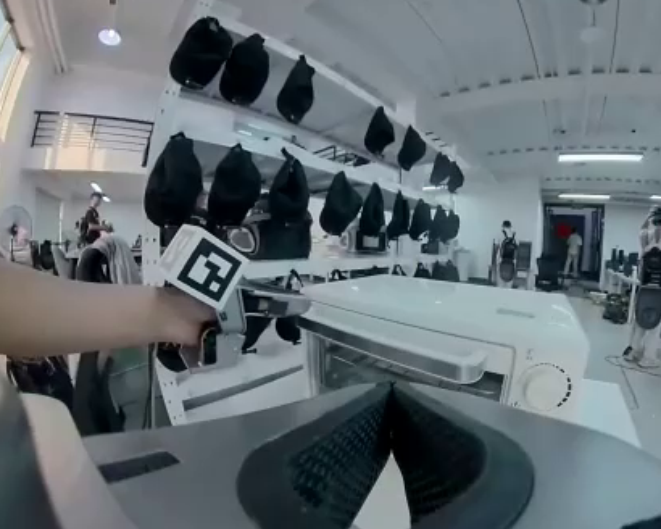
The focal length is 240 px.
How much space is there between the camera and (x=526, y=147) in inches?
119.60

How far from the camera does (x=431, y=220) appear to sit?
1502 mm

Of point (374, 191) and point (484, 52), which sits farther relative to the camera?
point (484, 52)

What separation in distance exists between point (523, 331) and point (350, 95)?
1.30 m

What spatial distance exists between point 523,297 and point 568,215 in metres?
5.98

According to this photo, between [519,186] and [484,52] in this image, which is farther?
[519,186]

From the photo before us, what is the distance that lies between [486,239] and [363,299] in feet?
17.55

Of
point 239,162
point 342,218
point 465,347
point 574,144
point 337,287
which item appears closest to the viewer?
point 465,347

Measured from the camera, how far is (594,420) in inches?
10.85

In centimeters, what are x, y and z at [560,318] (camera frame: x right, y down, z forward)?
(27.5, 6.9, 21.0)

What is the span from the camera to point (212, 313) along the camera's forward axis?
0.29 m

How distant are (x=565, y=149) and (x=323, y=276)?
4603 mm

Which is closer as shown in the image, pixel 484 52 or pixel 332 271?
pixel 332 271

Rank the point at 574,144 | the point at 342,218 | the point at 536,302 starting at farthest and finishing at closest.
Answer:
1. the point at 574,144
2. the point at 342,218
3. the point at 536,302

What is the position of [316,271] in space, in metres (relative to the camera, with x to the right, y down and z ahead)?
(-0.058, 0.030, 1.039)

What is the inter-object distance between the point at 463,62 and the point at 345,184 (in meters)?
2.14

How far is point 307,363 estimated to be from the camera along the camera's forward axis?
0.47 meters

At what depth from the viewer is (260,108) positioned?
1.30 metres

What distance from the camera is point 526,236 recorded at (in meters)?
3.91

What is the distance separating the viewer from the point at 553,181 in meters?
3.61

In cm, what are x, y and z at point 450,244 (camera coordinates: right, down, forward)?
(103.3, -18.1, 193.8)

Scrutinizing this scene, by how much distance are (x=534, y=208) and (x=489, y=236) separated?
1.13 metres

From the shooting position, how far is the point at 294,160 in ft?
2.95
